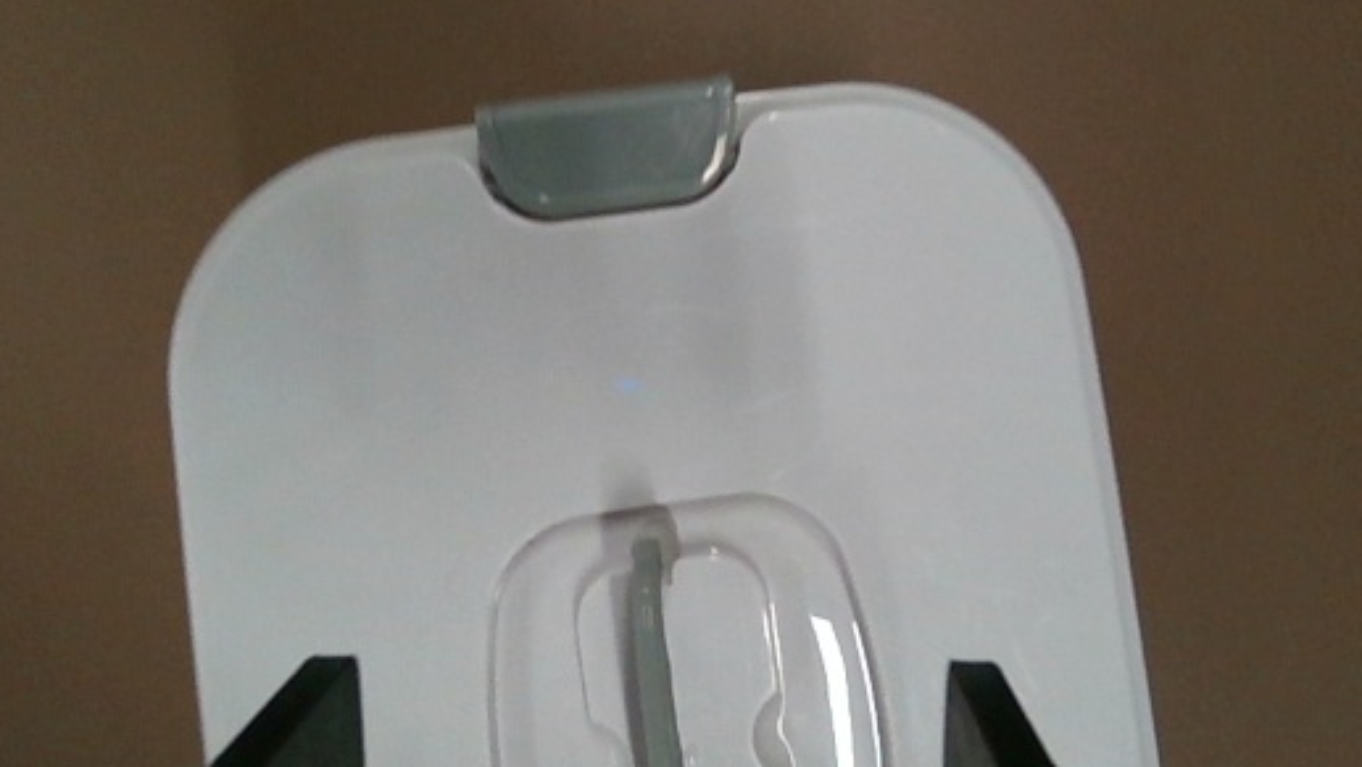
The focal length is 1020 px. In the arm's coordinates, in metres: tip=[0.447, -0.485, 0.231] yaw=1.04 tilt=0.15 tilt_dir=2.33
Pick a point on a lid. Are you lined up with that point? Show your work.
Lid: pixel (652, 494)
Where the gripper would land: (662, 601)
Gap right in the picture ~ -0.002 m
Gap up in the picture ~ 0.027 m
Picture right, in the arm's axes = (cos(yaw), sin(yaw)) = (cos(1.04), sin(1.04)) = (0.506, 0.862)
Picture up, in the arm's axes = (-sin(yaw), cos(yaw)) = (-0.862, 0.506)
Move = gap right * picture right + gap up * picture up = -0.002 * (0.506, 0.862) + 0.027 * (-0.862, 0.506) = (-0.024, 0.012) m
New position = tip + move = (0.447, -0.485) + (-0.024, 0.012) = (0.423, -0.473) m
Length of the move = sqrt((-0.024)**2 + 0.012**2) = 0.027 m
Lined up (within 0.02 m)? 0.027 >= 0.02, so no
